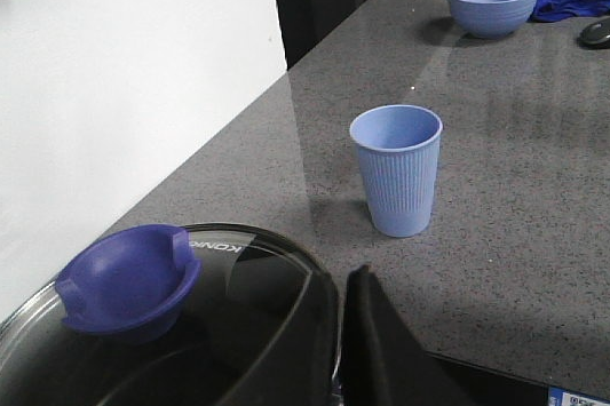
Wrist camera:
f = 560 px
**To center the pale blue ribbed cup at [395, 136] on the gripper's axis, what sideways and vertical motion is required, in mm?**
Right 58 millimeters, then down 103 millimeters.

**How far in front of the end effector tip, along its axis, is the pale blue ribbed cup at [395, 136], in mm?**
Approx. 416 millimeters.

